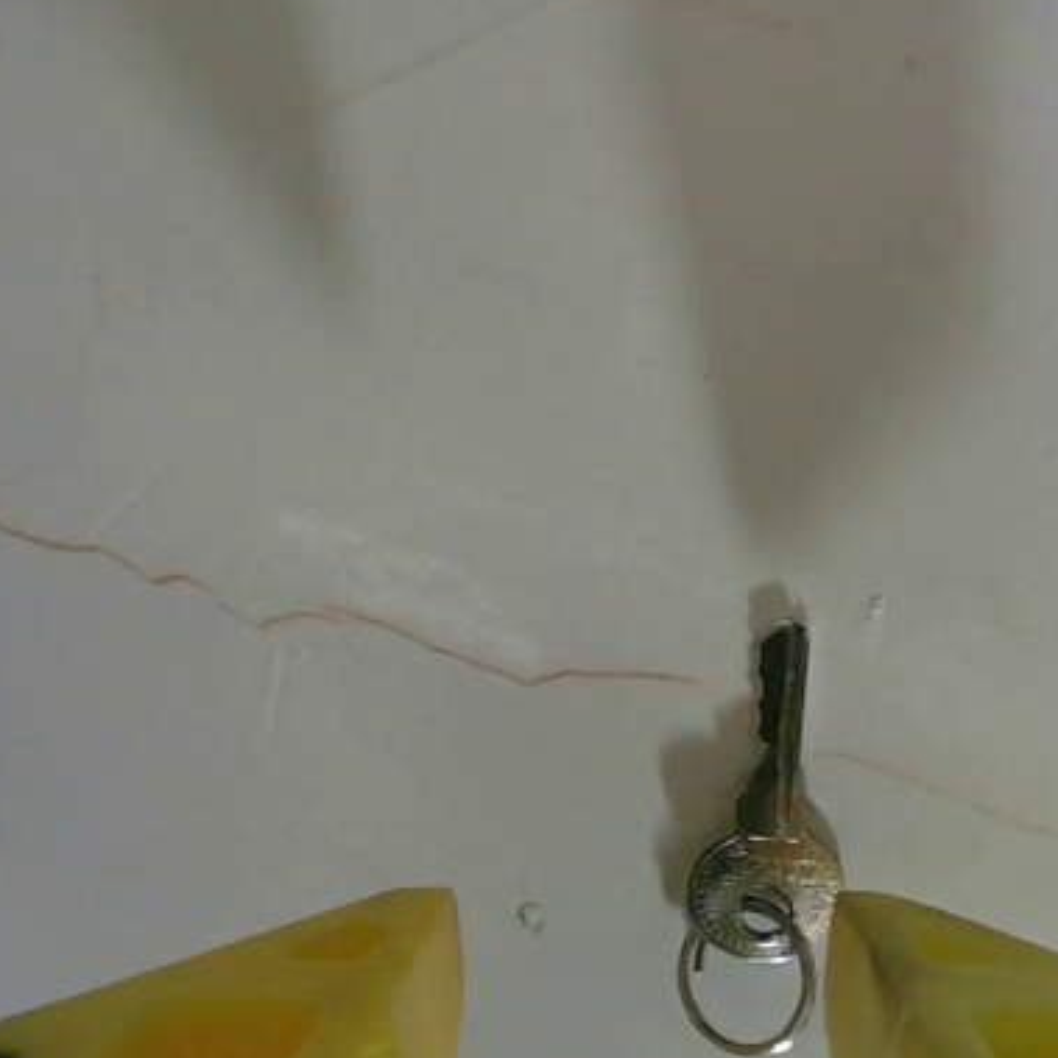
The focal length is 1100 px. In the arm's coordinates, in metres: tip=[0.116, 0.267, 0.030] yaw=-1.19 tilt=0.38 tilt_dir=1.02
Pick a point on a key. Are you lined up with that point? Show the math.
Key: pixel (769, 861)
Going straight down, the gripper lands at: (687, 856)
Error right in the image ≈ 0.009 m
Error up in the image ≈ 0.001 m
Image right, in the arm's axes = (cos(yaw), sin(yaw)) = (cos(-1.19), sin(-1.19)) = (0.372, -0.928)
Image up, in the arm's axes = (-sin(yaw), cos(yaw)) = (0.928, 0.372)
Move = error right × image right + error up × image up = 0.009 × (0.372, -0.928) + 0.001 × (0.928, 0.372) = (0.004, -0.008) m
New position = tip + move = (0.116, 0.267) + (0.004, -0.008) = (0.120, 0.259) m
Distance to move = √(0.004² + (-0.008)²) = 0.009 m
Lined up (within 0.02 m)? 0.009 < 0.02, so yes
